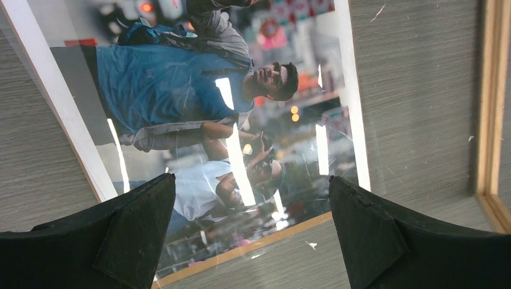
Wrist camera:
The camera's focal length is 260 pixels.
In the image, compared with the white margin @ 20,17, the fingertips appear lower.
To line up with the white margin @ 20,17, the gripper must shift left.
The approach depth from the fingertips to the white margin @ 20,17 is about 12.4 centimetres.
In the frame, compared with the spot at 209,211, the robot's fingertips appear higher.
